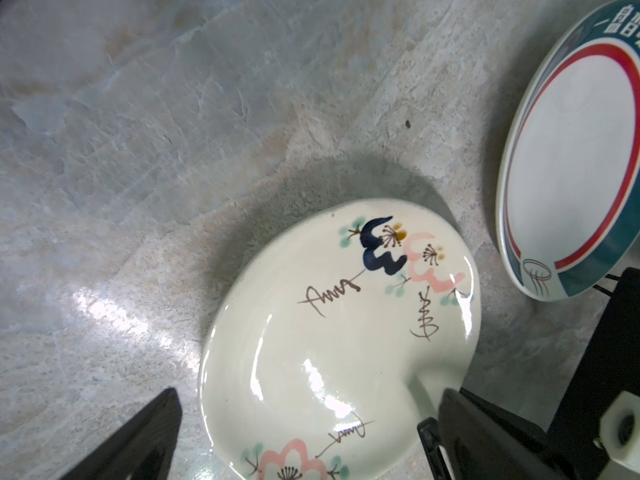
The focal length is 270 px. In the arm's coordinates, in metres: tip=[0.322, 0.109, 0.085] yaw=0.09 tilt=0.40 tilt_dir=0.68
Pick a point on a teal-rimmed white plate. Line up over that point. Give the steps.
Teal-rimmed white plate: at (579, 158)
Going straight down, the gripper lands at: (268, 303)
Error right in the image ≈ 0.267 m
Error up in the image ≈ 0.082 m
Image right, in the arm's axes = (cos(yaw), sin(yaw)) = (cos(0.09), sin(0.09)) = (0.996, 0.090)
Image up, in the arm's axes = (-sin(yaw), cos(yaw)) = (-0.090, 0.996)
Move = error right × image right + error up × image up = 0.267 × (0.996, 0.090) + 0.082 × (-0.090, 0.996) = (0.259, 0.106) m
New position = tip + move = (0.322, 0.109) + (0.259, 0.106) = (0.581, 0.215) m
Distance to move = √(0.259² + 0.106²) = 0.280 m
Lined up to begin with (within 0.02 m)? 0.280 ≥ 0.02, so no
